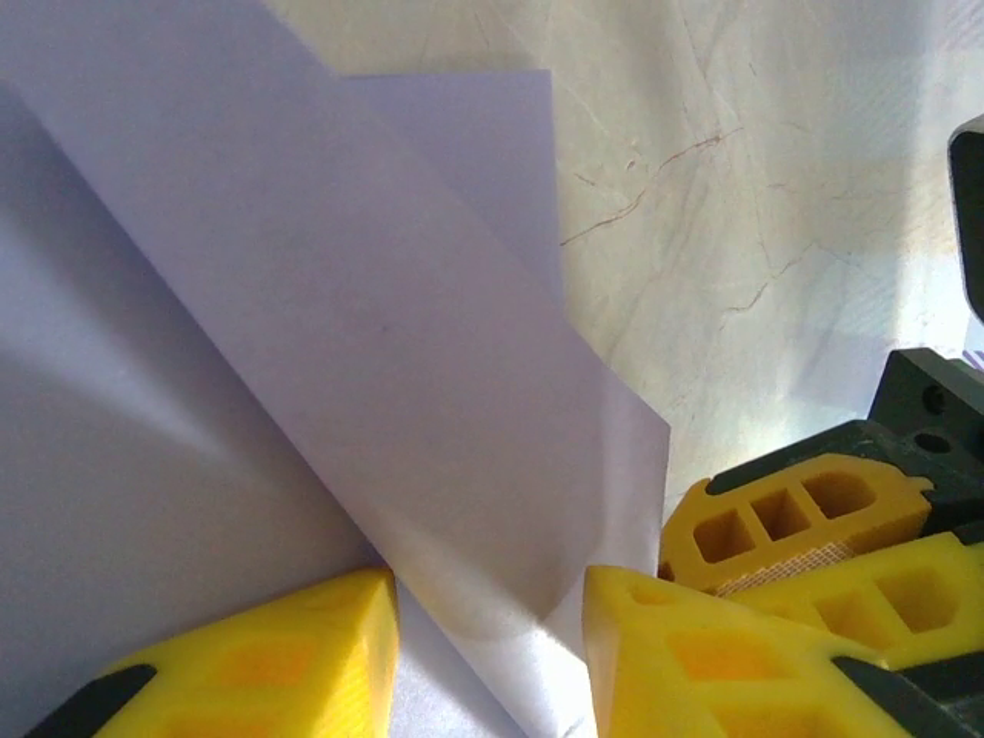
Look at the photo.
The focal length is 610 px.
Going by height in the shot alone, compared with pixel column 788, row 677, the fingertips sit higher.
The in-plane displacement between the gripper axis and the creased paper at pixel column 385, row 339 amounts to 1 cm to the left and 4 cm up.
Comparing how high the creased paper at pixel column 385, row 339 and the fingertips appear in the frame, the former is higher.
